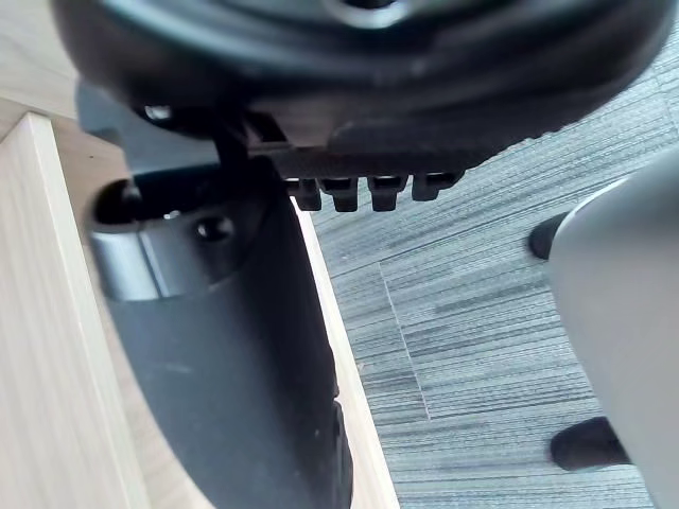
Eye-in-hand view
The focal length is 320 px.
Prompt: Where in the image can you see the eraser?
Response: Not found

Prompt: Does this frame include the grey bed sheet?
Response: No

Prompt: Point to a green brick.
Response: No green brick in view

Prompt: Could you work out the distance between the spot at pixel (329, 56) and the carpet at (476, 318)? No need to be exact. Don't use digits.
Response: Fifty-eight centimetres

